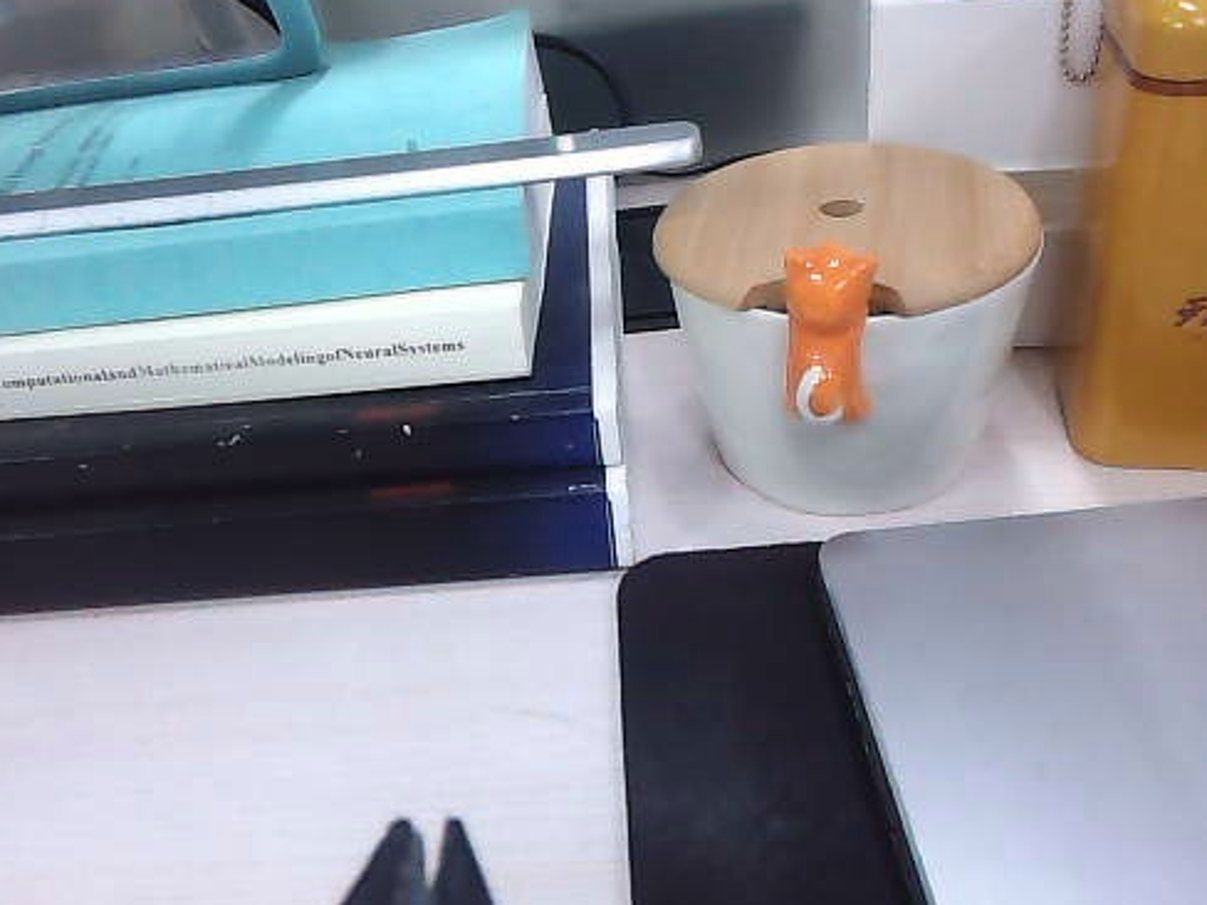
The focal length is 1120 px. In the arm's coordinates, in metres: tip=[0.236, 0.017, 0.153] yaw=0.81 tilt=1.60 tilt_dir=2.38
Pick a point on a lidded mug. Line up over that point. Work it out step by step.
Lidded mug: pixel (849, 322)
Going straight down, the gripper lands: below the picture
Error right in the picture ≈ 0.072 m
Error up in the picture ≈ 0.182 m
Picture right, in the arm's axes = (cos(yaw), sin(yaw)) = (cos(0.81), sin(0.81)) = (0.689, 0.724)
Picture up, in the arm's axes = (-sin(yaw), cos(yaw)) = (-0.724, 0.689)
Move = error right * picture right + error up * picture up = 0.072 * (0.689, 0.724) + 0.182 * (-0.724, 0.689) = (-0.082, 0.178) m
New position = tip + move = (0.236, 0.017) + (-0.082, 0.178) = (0.154, 0.195) m
Length of the move = sqrt((-0.082)^2 + 0.178^2) = 0.196 m
Lined up before moving (within 0.02 m)? 0.196 >= 0.02, so no
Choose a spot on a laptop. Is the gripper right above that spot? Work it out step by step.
Laptop: pixel (1101, 730)
Going straight down, the gripper lands: below the picture
Error right in the picture ≈ 0.109 m
Error up in the picture ≈ 0.109 m
Picture right, in the arm's axes = (cos(yaw), sin(yaw)) = (cos(0.81), sin(0.81)) = (0.689, 0.724)
Picture up, in the arm's axes = (-sin(yaw), cos(yaw)) = (-0.724, 0.689)
Move = error right * picture right + error up * picture up = 0.109 * (0.689, 0.724) + 0.109 * (-0.724, 0.689) = (-0.004, 0.154) m
New position = tip + move = (0.236, 0.017) + (-0.004, 0.154) = (0.232, 0.171) m
Length of the move = sqrt((-0.004)^2 + 0.154^2) = 0.154 m
Lined up (within 0.02 m)? 0.154 >= 0.02, so no
